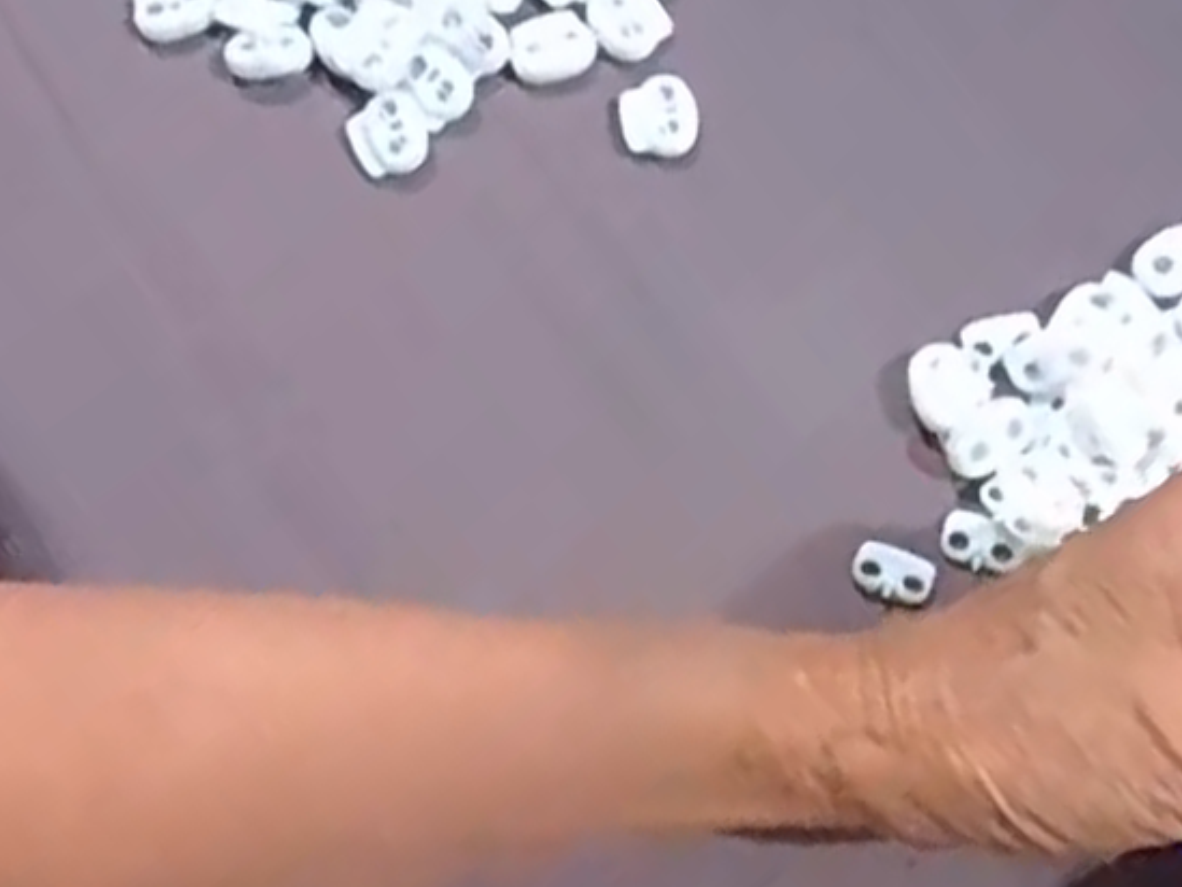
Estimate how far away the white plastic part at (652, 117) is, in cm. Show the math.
Edges: (663, 72), (663, 162)
Actual span ≈ 2.3 cm
Span in pixels = 162 - 72 = 90 px
Focal length ≈ 1500 px
Distance from the camera = focal length × actual span / span in pixels = 1500 × 2.3 / 90 = 38.3 cm
